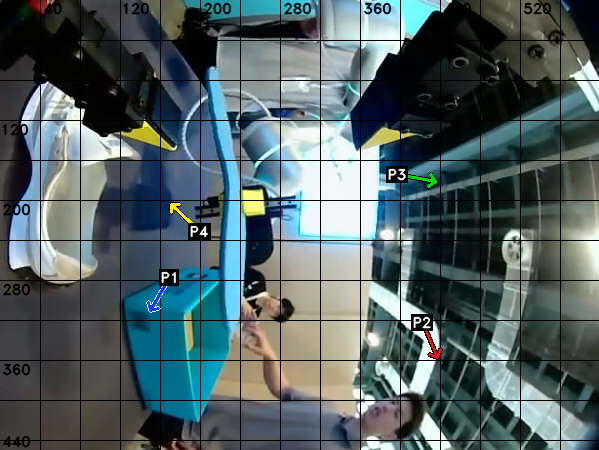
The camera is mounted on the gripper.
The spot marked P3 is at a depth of 5.25 m.
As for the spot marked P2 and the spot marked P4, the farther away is the spot marked P2.
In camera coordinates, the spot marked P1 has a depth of 0.37 m.
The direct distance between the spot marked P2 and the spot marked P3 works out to 3.95 m.
